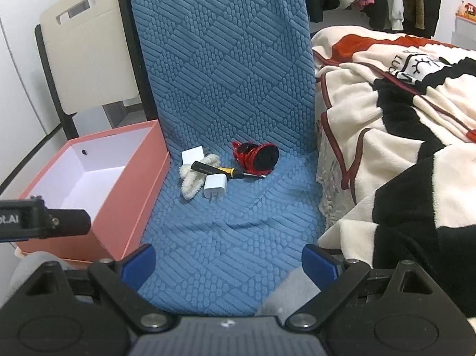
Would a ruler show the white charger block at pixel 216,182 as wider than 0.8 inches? yes
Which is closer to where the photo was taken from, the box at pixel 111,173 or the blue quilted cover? Looks like the blue quilted cover.
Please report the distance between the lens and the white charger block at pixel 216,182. Roughly 20.1 inches.
